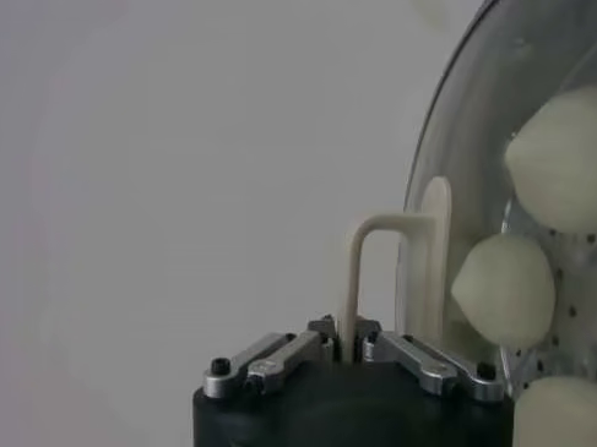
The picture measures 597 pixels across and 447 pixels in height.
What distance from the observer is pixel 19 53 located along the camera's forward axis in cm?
51.2

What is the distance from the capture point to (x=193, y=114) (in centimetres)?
50.6

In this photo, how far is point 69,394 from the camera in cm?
49.3

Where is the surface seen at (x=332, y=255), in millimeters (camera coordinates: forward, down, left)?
(494, 39, -43)

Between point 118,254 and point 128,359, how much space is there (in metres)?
0.127

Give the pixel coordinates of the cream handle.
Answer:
(353,273)

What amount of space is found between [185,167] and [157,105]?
3.24 inches

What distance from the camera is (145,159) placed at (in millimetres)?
505

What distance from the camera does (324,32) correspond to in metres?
0.499

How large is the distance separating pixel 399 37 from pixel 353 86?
0.284ft

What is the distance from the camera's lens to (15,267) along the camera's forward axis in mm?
501

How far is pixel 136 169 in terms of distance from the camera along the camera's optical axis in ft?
1.657

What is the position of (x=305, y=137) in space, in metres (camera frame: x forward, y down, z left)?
(0.498, -0.105, -0.010)

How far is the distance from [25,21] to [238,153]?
30.6cm

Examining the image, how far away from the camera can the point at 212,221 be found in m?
0.502
